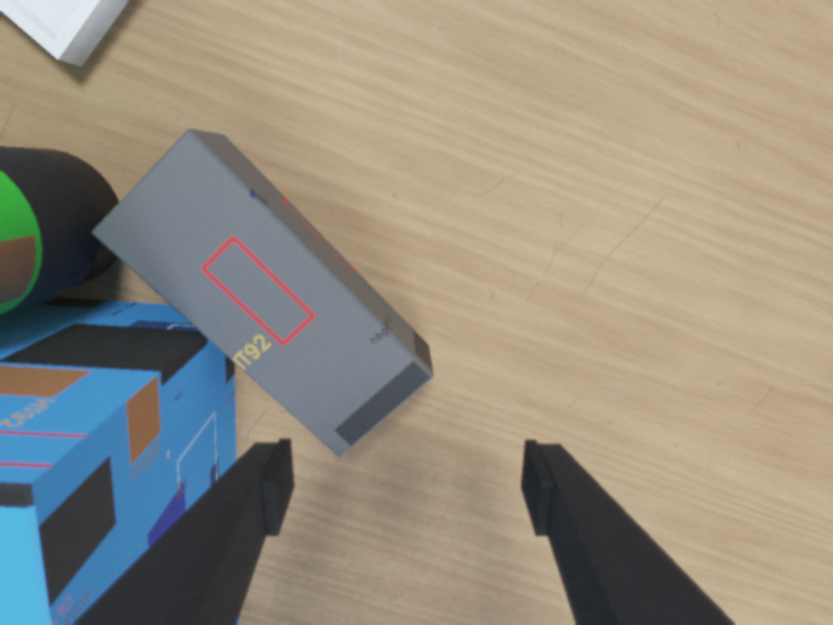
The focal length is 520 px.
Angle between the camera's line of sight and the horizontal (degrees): 74
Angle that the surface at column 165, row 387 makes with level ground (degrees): 90
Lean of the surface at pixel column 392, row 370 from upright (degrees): 90
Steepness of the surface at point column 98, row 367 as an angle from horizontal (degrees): 90
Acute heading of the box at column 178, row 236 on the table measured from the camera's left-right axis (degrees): 47
